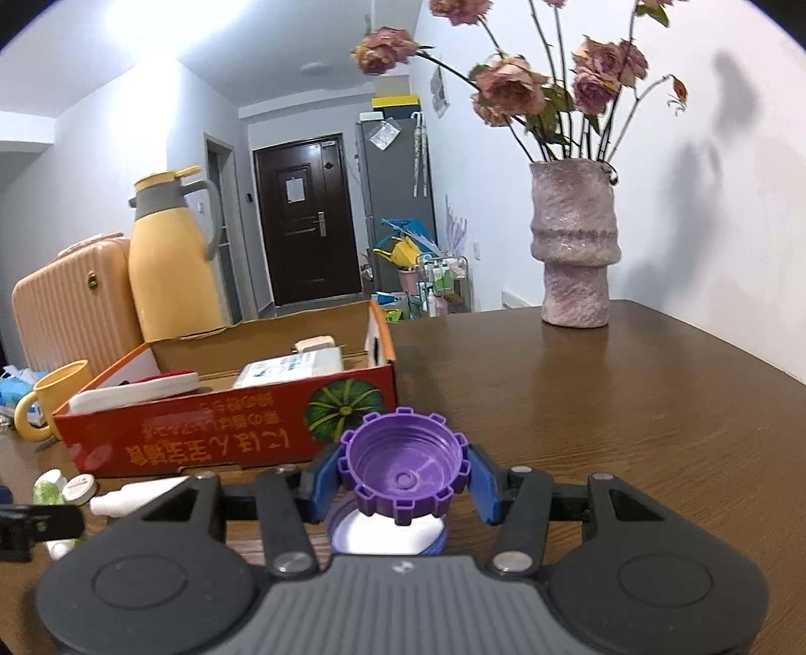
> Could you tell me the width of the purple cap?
4.4 cm
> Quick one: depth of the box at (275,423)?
26.2 cm
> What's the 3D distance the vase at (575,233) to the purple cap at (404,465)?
43.7 cm
